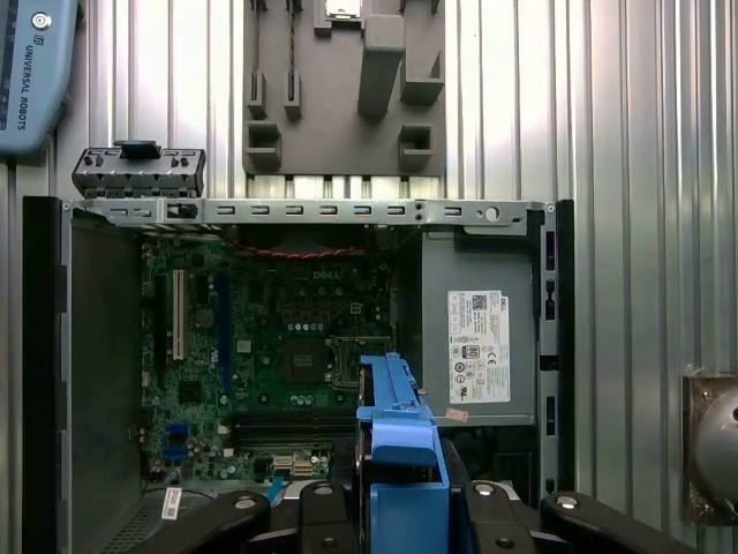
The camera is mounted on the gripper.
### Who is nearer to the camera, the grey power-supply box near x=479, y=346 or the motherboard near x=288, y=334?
the grey power-supply box

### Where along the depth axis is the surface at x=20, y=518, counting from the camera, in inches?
17.8 inches

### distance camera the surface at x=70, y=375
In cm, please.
29.4 centimetres

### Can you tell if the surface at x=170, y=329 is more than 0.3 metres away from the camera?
yes

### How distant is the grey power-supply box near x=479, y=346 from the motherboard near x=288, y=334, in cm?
20.4 centimetres

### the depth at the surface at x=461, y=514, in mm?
109 millimetres

